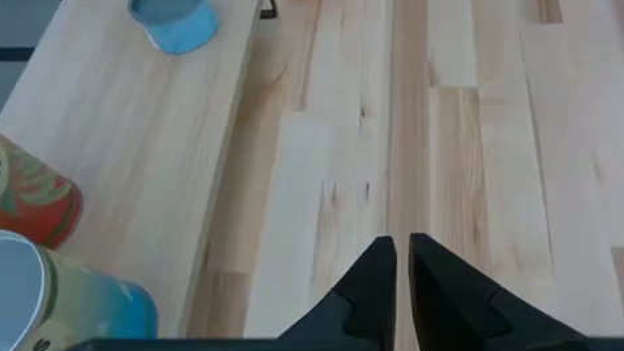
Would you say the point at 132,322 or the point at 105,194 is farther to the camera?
the point at 105,194

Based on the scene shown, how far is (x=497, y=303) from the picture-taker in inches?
2.55

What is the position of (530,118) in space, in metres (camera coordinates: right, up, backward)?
(0.189, 0.049, -0.354)

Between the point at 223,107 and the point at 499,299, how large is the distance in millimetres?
313

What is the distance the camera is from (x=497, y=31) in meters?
0.405

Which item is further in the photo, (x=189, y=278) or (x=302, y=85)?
(x=302, y=85)

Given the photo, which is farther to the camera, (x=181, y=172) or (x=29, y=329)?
(x=181, y=172)

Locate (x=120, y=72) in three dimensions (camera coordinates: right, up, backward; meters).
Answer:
(-0.163, 0.088, -0.388)

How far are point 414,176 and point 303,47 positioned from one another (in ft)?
0.594

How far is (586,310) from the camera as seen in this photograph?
0.907 feet

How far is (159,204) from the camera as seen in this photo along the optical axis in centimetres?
32.0

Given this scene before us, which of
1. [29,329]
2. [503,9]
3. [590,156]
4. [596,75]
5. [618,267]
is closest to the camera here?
[29,329]

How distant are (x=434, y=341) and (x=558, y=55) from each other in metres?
0.394

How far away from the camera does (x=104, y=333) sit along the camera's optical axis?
0.754ft

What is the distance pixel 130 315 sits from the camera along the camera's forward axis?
10.01 inches

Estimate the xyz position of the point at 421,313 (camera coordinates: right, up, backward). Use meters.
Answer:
(0.023, -0.028, -0.086)

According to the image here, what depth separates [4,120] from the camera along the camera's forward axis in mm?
381

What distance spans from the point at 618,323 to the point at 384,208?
18.2 centimetres

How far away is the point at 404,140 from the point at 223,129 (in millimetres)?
149

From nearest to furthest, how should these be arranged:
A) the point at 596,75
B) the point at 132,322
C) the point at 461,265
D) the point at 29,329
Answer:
the point at 461,265 < the point at 29,329 < the point at 132,322 < the point at 596,75

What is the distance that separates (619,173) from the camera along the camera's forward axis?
0.317 meters

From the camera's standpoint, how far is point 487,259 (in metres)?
0.305

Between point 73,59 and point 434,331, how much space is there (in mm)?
423
